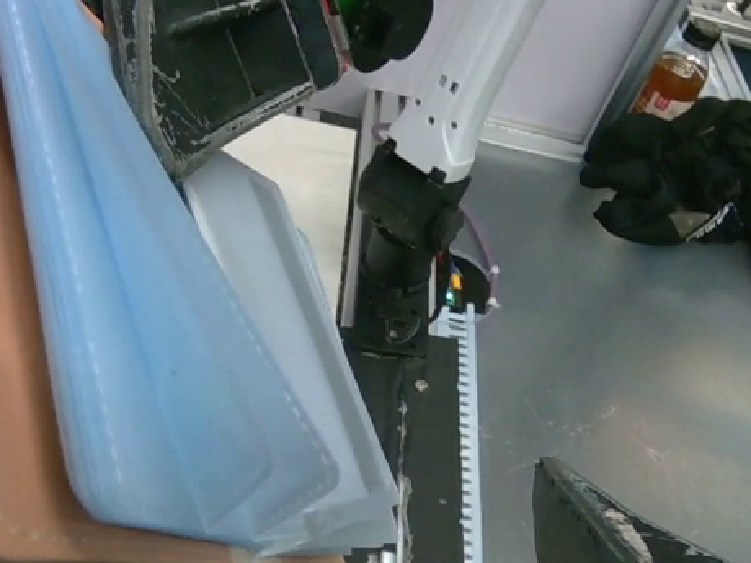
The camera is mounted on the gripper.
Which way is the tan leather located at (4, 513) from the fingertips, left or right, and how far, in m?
0.032 meters left.
